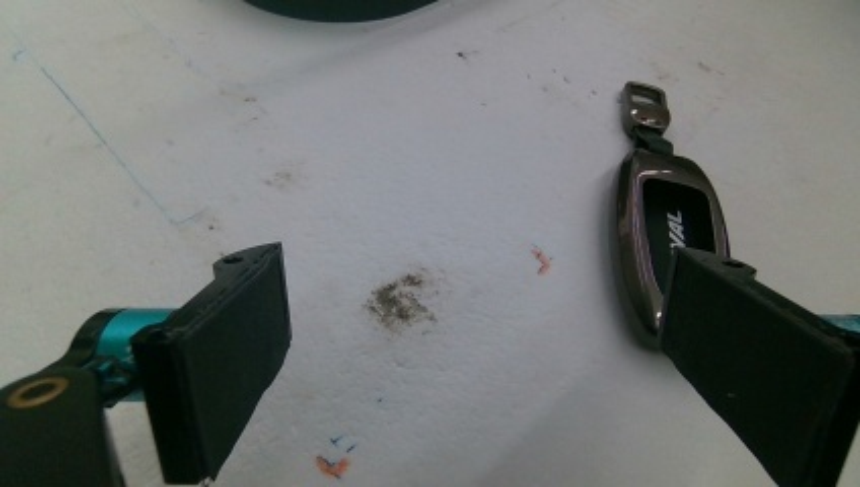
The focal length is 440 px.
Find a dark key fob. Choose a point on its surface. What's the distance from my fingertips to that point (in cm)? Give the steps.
Where the fingertips would meet: at (467, 272), depth ≈ 11.4 cm
Dark key fob: at (668, 212), depth ≈ 17.1 cm
Forward = object depth − fingertip depth = 17.1 − 11.4 = 5.7 cm
Right of the fingertips ≈ 8.3 cm
Down from the fingertips ≈ -2.0 cm
Straight-line distance = √(forward² + right² + down²) = √(5.7² + 8.3² + (-2.0)²) = 10.3 cm
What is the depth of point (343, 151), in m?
0.195
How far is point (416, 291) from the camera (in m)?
0.157
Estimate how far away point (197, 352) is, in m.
0.064
